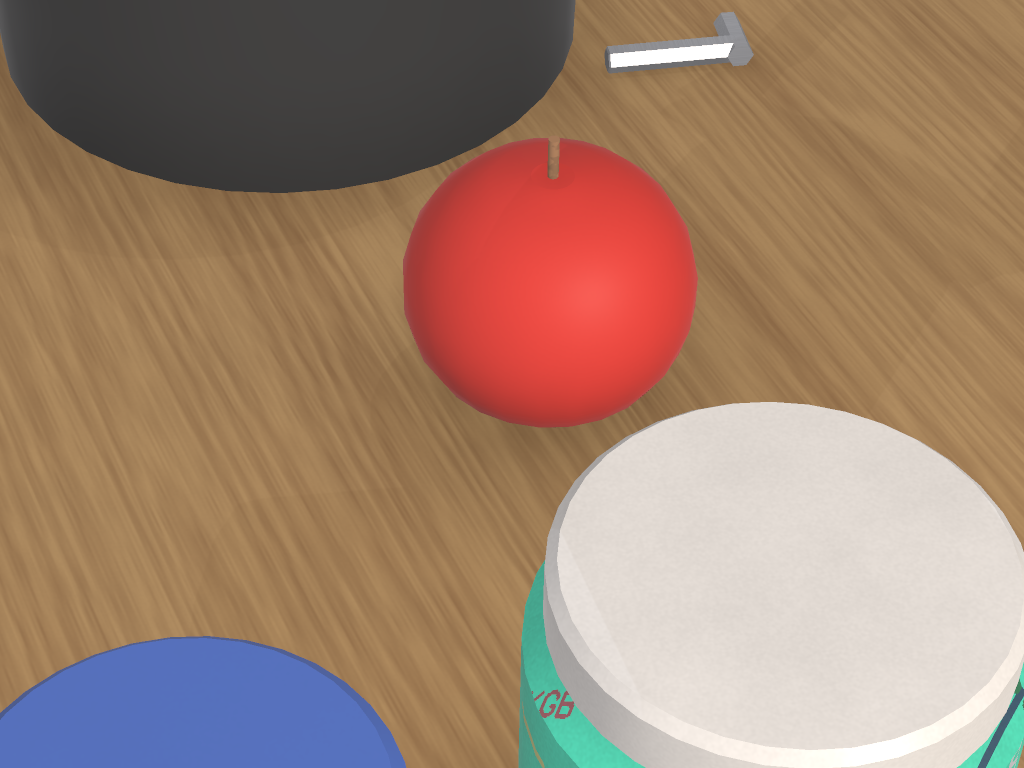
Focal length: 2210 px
The z-distance from the camera to the hex key at pixel (684, 50) is 62.3 cm.
Checking point (553, 607) against point (85, 8), the one with less depth is point (553, 607).
Point (671, 676) lies at roughly 34.4 cm from the camera.
The camera's distance to point (428, 113) comes out to 57.9 cm.
